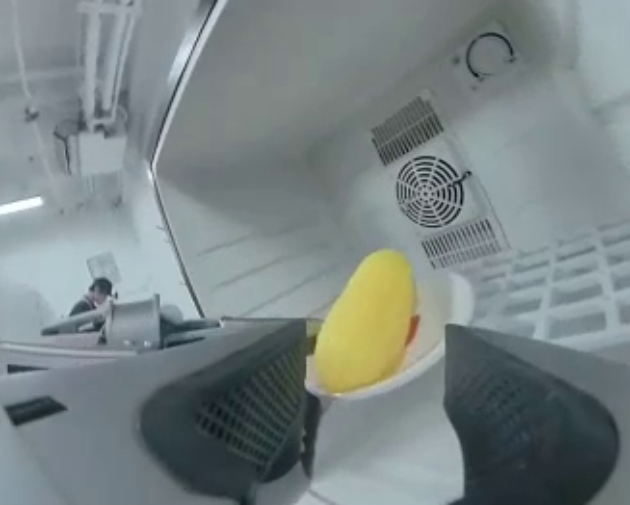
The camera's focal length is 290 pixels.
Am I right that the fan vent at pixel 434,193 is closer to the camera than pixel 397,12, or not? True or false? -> false
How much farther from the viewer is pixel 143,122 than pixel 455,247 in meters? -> 2.195 m.
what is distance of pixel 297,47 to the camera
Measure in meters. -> Close to 0.181 m.
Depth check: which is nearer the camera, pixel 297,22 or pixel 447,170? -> Pixel 297,22 is in front.
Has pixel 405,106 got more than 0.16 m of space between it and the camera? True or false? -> true
